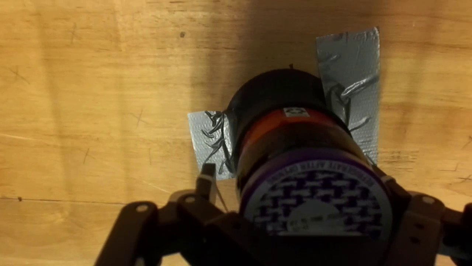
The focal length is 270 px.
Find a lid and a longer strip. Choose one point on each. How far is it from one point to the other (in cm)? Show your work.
Lid: at (318, 192), depth ≈ 11.5 cm
Longer strip: at (356, 62), depth ≈ 21.9 cm
Gap in the image plane ≈ 10.3 cm
Depth gap = 21.9 - 11.5 = 10.4 cm
Distance = √(gap in the image plane² + depth gap²) = √(10.3² + 10.4²) = 14.6 cm
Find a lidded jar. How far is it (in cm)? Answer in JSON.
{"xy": [306, 142], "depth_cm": 12.5}
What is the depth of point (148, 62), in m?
0.23
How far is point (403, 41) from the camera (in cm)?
21.3
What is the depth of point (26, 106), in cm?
24.5
